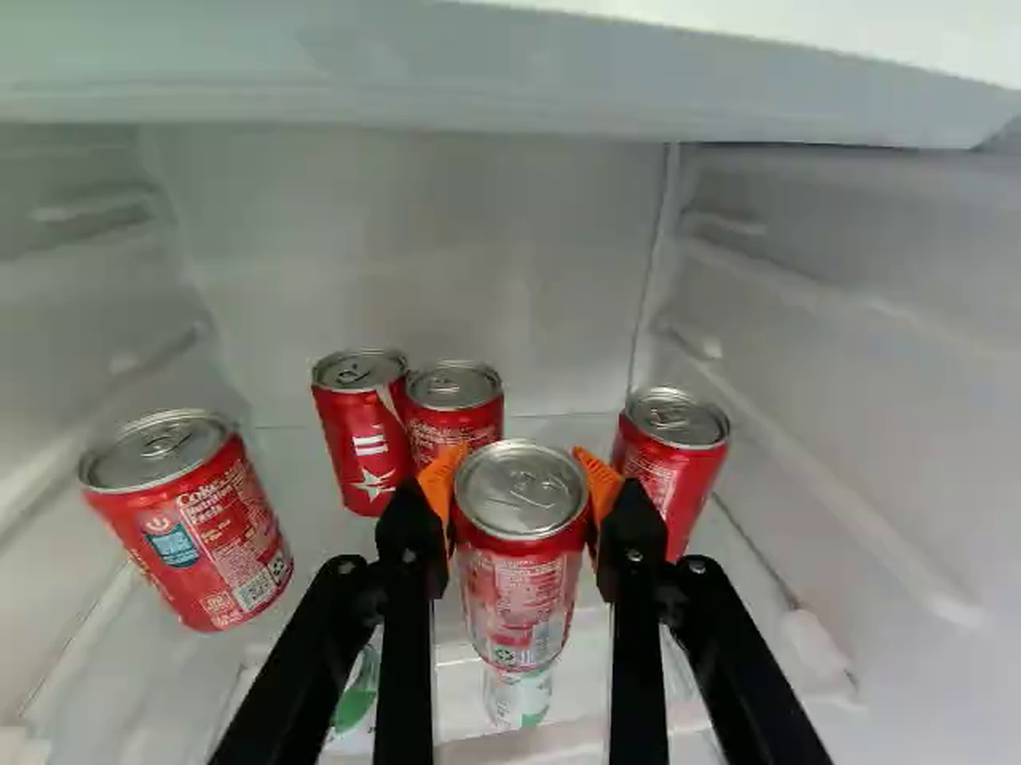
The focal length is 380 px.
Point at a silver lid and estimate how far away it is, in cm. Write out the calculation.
Location: (519, 490)
Opposite edges: (455, 490), (586, 490)
Apparent size = 586 − 455 = 131 px
Physical size ≈ 5.2 cm
Depth = focal length × physical size ÷ apparent size = 380 × 5.2 ÷ 131 = 15.1 cm
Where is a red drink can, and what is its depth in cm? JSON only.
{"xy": [171, 482], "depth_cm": 14.8}
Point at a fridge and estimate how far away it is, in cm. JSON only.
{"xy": [750, 207], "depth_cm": 24.1}
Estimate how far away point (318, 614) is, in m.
0.106
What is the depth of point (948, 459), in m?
0.142
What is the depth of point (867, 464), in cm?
17.4
